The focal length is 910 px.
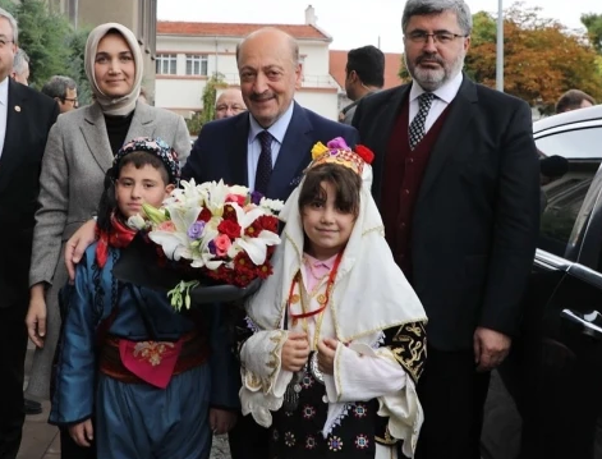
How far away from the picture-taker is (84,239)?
3.18 m

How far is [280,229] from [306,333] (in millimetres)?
388

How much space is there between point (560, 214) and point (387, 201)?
781mm

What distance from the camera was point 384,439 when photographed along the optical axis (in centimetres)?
302

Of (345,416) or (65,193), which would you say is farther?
(65,193)

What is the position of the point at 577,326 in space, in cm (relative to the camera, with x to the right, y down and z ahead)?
(91, 32, 308)

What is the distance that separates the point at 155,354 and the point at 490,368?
1219 mm

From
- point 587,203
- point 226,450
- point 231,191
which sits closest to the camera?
point 231,191

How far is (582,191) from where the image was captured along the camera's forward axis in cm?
364

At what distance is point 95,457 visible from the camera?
3.28 metres

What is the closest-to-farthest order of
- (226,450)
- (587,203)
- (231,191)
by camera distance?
(231,191)
(587,203)
(226,450)

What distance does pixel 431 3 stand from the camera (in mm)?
3418

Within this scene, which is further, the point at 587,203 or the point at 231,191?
the point at 587,203

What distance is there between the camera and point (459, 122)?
3432 mm

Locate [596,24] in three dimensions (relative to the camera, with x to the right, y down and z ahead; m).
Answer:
(22.58, -15.70, 70.70)

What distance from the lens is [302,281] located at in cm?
307

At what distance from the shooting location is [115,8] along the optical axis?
87.1ft

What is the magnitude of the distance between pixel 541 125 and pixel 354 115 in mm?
1085

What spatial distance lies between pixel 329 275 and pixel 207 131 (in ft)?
3.00

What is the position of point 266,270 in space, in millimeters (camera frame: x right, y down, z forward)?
(-112, 132, 2942)

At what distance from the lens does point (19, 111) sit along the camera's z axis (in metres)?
3.97

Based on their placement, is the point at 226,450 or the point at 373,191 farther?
the point at 226,450

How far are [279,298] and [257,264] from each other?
0.25 meters
